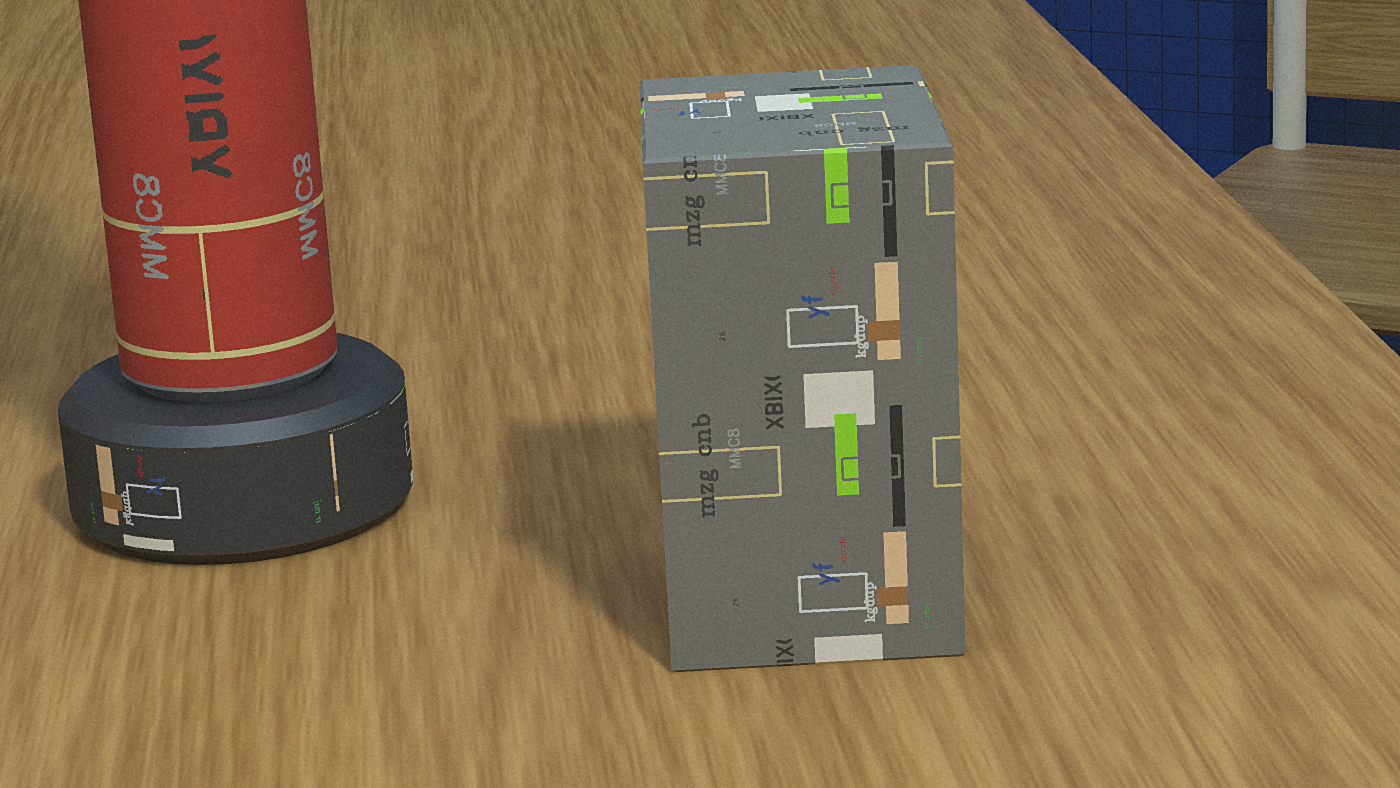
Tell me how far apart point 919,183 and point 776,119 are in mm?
40

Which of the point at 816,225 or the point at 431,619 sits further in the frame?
the point at 431,619

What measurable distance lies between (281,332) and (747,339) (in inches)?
5.83

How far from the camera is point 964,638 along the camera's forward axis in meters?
0.670

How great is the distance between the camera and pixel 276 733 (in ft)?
2.140

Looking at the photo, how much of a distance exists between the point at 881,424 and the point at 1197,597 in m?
0.093

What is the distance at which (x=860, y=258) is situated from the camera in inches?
25.31

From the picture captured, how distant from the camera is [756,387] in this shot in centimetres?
65.1

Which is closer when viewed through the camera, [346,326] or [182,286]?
[182,286]

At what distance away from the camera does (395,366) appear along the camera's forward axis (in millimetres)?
778

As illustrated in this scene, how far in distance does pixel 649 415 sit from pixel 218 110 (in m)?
0.163

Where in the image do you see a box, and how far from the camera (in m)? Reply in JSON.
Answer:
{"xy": [805, 366], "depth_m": 0.650}

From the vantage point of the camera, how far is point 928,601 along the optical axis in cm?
66.7

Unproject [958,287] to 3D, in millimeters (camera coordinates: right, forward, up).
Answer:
(77, 932, 32)

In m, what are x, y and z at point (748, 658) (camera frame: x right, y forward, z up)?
(0.010, 0.671, -0.057)

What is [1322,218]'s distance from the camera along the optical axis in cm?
246.8

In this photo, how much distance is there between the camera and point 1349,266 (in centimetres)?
234.1
